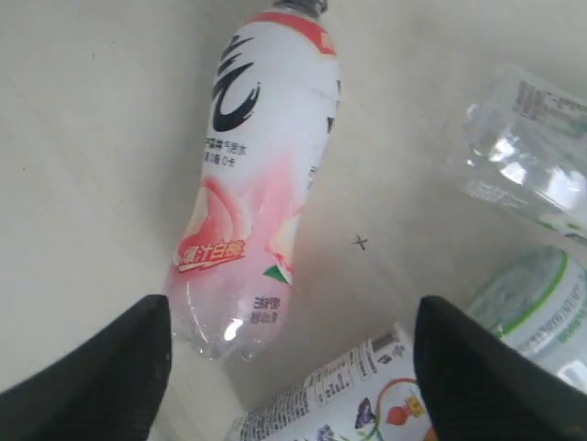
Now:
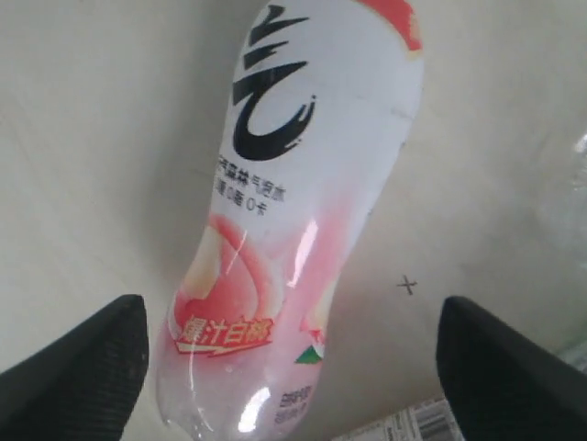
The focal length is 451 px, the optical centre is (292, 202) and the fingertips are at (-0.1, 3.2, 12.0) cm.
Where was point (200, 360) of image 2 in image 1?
[194, 274]
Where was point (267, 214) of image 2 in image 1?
[235, 165]
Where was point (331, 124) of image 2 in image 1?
[272, 100]
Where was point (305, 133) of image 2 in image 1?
[256, 107]
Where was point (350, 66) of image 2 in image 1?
[282, 63]
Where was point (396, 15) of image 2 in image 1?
[311, 32]
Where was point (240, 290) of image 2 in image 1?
[220, 221]
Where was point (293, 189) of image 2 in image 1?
[252, 146]
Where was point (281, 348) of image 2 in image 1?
[251, 262]
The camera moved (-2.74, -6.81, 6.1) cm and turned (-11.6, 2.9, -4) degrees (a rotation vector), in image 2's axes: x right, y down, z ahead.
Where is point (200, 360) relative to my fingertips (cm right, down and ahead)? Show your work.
Match in image 1: (194, 274)
Lens distortion: small
With the camera's turn undone = (194, 274) rotated by (11.6, -2.9, 4) degrees = (169, 175)
Parallax in y = 175 - 360 = -185 px
Pixels from centre = 175 - 202 = -27 px
Depth = (focal length · move down - pixels from centre · move ahead) / parallax = (451 · (-6.81) - (-27) · 6.1) / (-185) = (-3071.31 - (-164.7)) / (-185) = -2906.61 / (-185) = 15.7 cm
Right of the camera = (x - centre x) · depth / focal length = (200 - 292) · 15.7 / 451 = -3.2 cm
Down from the camera = (y - centre y) · depth / focal length = (360 - 202) · 15.7 / 451 = 5.5 cm
From the fingertips = (right, down, depth) - fingertips = (-3.2, 5.5, 15.7) - (-0.1, 3.2, 12.0) = (-3.1, 2.3, 3.7) cm
Between the fingers? no
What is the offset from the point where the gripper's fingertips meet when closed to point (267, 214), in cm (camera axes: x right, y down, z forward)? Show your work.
Match in image 1: (235, 165)
Lens distortion: small
With the camera's turn undone = (235, 165) rotated by (11.6, -2.9, 4) degrees = (215, 65)
Parallax in y = 65 - 214 = -149 px
Pixels from centre = 65 - 202 = -137 px
Depth = (focal length · move down - pixels from centre · move ahead) / parallax = (451 · (-6.81) - (-137) · 6.1) / (-149) = (-3071.31 - (-835.7)) / (-149) = -2235.61 / (-149) = 15.0 cm
Right of the camera = (x - centre x) · depth / focal length = (267 - 292) · 15.0 / 451 = -0.8 cm
Down from the camera = (y - centre y) · depth / focal length = (214 - 202) · 15.0 / 451 = 0.4 cm
From the fingertips = (right, down, depth) - fingertips = (-0.8, 0.4, 15.0) - (-0.1, 3.2, 12.0) = (-0.7, -2.8, 3.0) cm
Between the fingers? no
